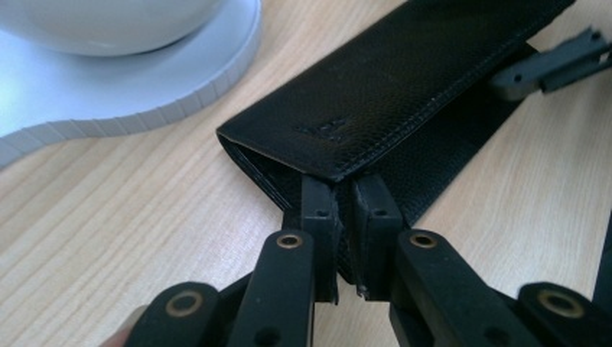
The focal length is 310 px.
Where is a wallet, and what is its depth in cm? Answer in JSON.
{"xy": [390, 112], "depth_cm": 10.8}
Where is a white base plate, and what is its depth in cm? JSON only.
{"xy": [72, 97], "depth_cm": 15.6}
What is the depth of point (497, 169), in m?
0.173
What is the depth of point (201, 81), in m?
0.166
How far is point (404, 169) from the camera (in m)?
0.160
